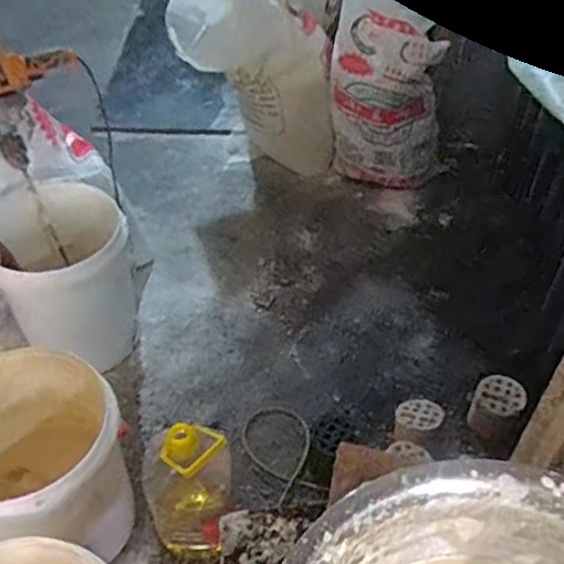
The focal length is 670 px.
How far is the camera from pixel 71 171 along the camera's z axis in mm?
1527

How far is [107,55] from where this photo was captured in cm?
234.1

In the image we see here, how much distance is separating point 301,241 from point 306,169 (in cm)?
25.0

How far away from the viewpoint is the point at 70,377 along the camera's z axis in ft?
4.003

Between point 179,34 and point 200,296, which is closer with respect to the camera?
point 200,296

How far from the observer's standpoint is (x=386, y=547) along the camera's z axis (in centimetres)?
64.5

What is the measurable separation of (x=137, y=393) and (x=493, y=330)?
2.902 ft

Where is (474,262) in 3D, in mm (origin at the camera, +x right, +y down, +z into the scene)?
(523, -50, 1820)

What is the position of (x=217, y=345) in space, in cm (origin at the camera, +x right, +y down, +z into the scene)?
(-15.4, 15.3, 158.8)

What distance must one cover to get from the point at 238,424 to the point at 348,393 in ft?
0.822

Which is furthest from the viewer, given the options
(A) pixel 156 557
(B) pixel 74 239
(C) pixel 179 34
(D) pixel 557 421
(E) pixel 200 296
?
(C) pixel 179 34

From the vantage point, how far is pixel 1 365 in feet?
3.700

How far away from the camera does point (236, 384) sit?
1498 mm

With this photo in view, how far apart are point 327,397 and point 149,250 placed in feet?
2.104

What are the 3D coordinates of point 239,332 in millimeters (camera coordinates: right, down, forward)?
(-103, 123, 1616)

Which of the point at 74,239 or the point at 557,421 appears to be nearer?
the point at 557,421

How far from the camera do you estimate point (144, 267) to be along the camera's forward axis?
169.5 centimetres

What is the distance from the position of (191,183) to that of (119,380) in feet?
2.524

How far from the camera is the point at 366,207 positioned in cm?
188.9

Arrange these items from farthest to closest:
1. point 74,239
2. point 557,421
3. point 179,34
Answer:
point 179,34 → point 74,239 → point 557,421

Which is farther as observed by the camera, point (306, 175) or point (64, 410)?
point (306, 175)

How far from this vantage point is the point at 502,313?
5.532 ft

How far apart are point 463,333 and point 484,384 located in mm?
314
